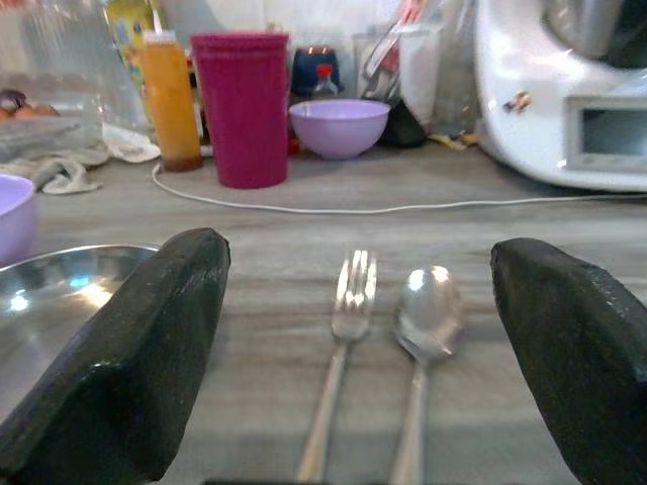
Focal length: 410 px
Operator: Where along the depth axis is the spot at column 163, row 290, counting from the camera?
[1] 219 millimetres
[2] 392 millimetres
[3] 122 millimetres
[4] 68 millimetres
Robot: [4] 68 millimetres
Operator: Which object, the spot at column 593, row 414 or the spot at column 297, row 292, has more distance to the camera?
[1] the spot at column 593, row 414
[2] the spot at column 297, row 292
Robot: [2] the spot at column 297, row 292
Operator: the depth at the spot at column 149, row 34?
[1] 478 millimetres
[2] 1034 millimetres
[3] 102 millimetres
[4] 221 millimetres
Robot: [1] 478 millimetres
Operator: Depth estimate for the spot at column 404, row 448, please.
[1] 263 millimetres
[2] 175 millimetres
Robot: [2] 175 millimetres
Operator: How far away from the viewer does the spot at column 584, row 218 sit?
[1] 386 millimetres
[2] 246 millimetres
[3] 100 millimetres
[4] 157 millimetres
Robot: [1] 386 millimetres
Operator: At what distance from the camera does the spot at column 289, row 251 appear?
[1] 1288 millimetres
[2] 340 millimetres
[3] 2507 millimetres
[4] 662 millimetres
Robot: [2] 340 millimetres
